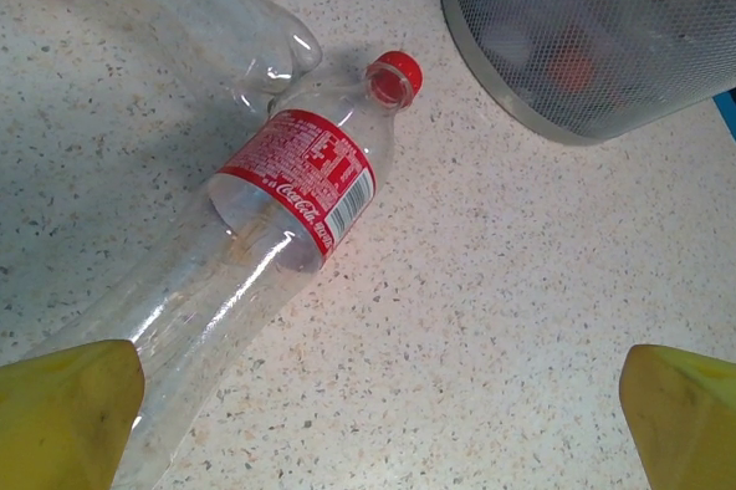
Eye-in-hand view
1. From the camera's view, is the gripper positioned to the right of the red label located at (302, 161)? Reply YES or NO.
YES
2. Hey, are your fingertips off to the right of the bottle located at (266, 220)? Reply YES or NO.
YES
